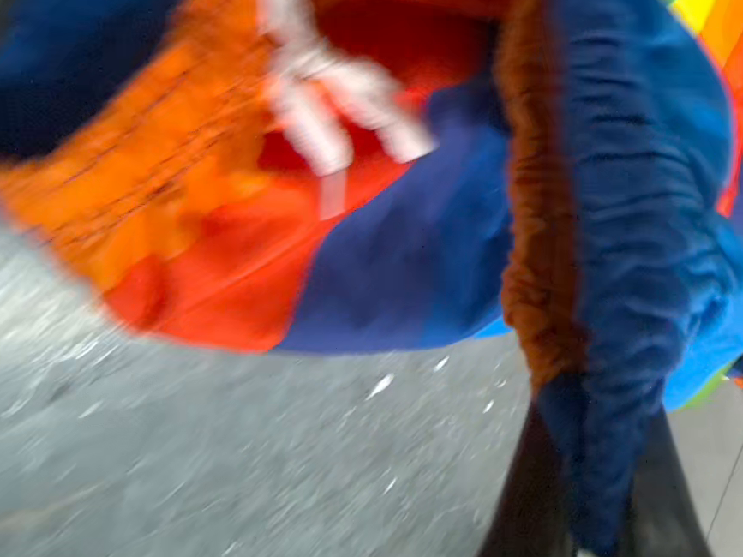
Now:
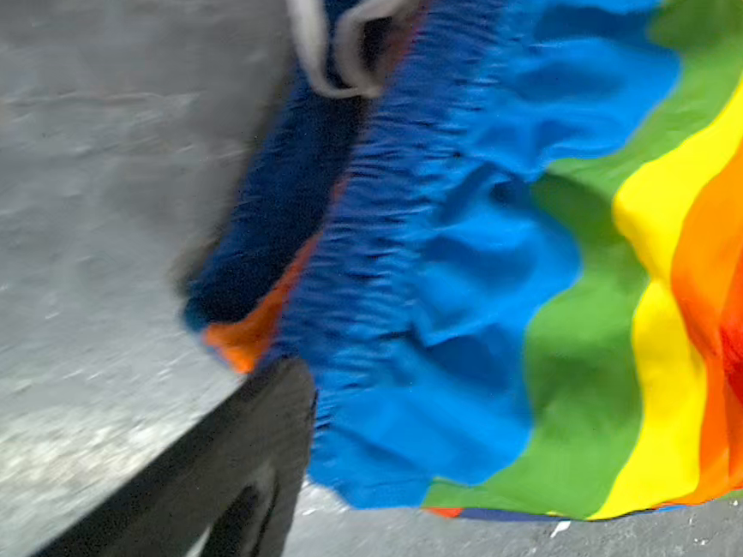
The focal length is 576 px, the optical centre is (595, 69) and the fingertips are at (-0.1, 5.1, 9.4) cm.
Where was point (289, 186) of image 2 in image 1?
[101, 1]
